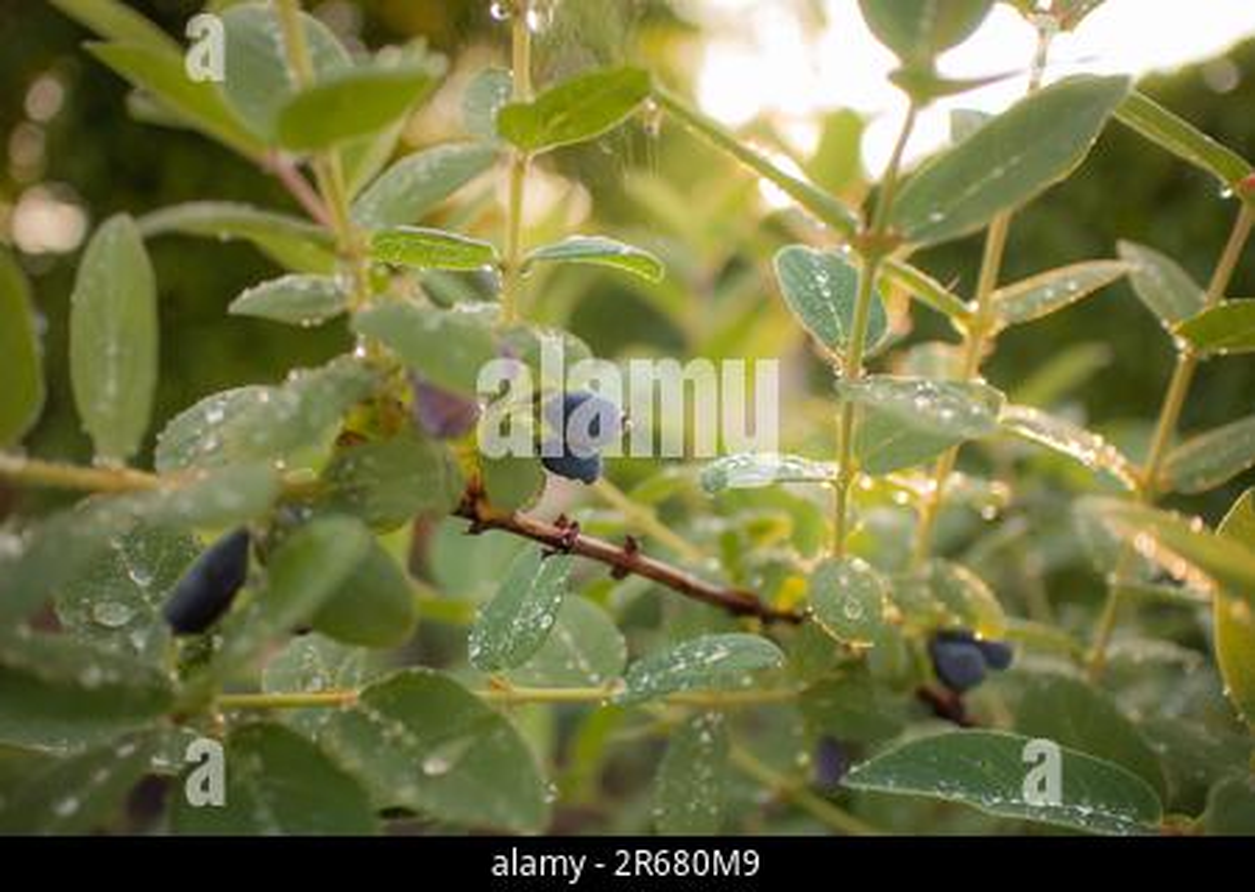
How long is it, the green leaf near x=1005, y=781?
A. 4.3cm
B. 7.2cm
=> A
